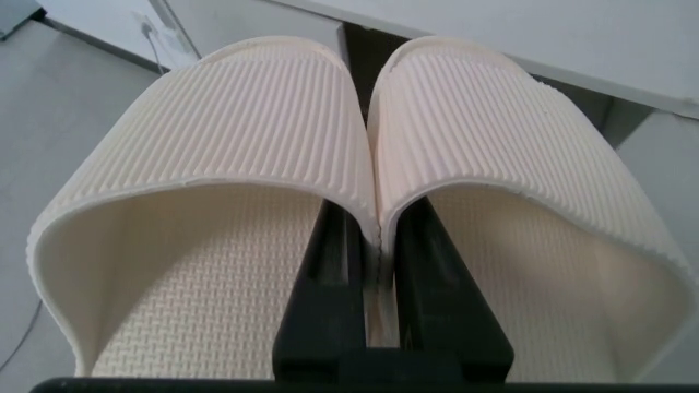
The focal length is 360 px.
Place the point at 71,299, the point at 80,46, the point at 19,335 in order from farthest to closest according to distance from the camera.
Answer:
the point at 80,46, the point at 19,335, the point at 71,299

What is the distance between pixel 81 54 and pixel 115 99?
0.385 m

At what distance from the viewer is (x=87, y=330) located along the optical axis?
123 mm

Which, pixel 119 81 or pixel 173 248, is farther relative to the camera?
pixel 119 81

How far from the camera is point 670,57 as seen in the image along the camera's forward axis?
252 millimetres

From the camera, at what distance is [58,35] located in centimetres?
178.0

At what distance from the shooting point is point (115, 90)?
1.606m

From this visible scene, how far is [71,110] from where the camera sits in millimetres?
1593

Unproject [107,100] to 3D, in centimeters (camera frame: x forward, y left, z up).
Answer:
(158.8, 106.5, 42.0)

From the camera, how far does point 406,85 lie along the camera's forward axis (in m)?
0.142

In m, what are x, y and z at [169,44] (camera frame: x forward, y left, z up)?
(1.252, 0.620, 0.530)

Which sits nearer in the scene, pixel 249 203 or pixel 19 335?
pixel 249 203

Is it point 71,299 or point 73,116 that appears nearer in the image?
point 71,299

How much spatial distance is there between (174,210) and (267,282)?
0.050 meters

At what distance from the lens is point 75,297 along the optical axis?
119mm

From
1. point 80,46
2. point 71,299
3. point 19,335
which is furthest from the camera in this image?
point 80,46

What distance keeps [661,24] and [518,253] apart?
251 millimetres

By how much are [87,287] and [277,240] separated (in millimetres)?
68

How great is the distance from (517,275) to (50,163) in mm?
1884

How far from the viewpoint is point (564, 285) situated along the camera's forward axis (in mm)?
141

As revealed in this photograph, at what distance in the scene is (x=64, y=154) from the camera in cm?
150.2

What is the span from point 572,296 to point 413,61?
11.6 centimetres

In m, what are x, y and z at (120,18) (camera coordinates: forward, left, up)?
(1.338, 0.848, 0.666)
